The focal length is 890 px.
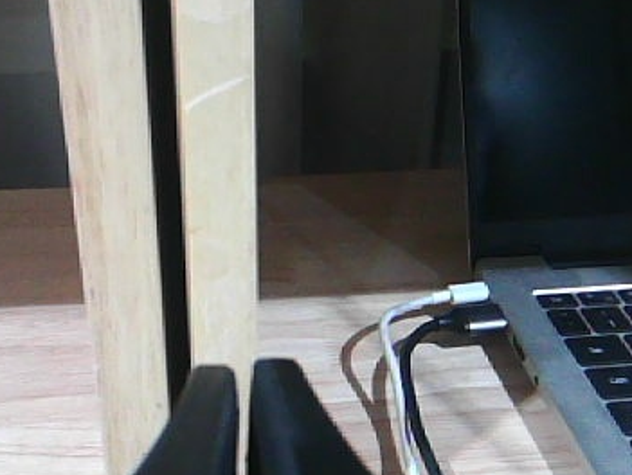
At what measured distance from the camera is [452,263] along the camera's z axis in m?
0.455

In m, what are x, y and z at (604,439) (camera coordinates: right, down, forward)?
(0.102, 0.072, 0.332)

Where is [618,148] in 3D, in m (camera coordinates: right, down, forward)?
(0.143, -0.043, 0.435)

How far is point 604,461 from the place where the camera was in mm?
323

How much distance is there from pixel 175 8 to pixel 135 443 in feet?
0.383

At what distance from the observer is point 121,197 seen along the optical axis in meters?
0.198

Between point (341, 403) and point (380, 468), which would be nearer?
point (380, 468)

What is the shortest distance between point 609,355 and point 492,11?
0.540 feet

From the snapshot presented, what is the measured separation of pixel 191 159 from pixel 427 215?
12.25 inches

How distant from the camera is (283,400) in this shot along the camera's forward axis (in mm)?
103

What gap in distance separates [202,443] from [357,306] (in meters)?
0.329

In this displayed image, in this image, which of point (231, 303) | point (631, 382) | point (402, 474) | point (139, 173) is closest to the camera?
point (139, 173)

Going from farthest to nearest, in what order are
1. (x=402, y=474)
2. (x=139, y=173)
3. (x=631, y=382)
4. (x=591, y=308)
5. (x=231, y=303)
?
(x=591, y=308) > (x=631, y=382) > (x=402, y=474) > (x=231, y=303) > (x=139, y=173)

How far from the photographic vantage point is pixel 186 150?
7.81 inches

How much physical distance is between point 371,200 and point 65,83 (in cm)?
34.3

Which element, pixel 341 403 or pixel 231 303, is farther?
pixel 341 403

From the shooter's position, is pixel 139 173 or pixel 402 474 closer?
pixel 139 173

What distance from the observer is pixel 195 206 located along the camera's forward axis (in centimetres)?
20.6

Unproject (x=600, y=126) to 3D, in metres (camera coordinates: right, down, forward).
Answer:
(0.134, -0.053, 0.433)

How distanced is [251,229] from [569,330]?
8.47 inches

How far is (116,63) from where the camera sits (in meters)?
0.182

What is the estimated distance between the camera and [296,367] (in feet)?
0.378

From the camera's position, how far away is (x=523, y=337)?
0.381m
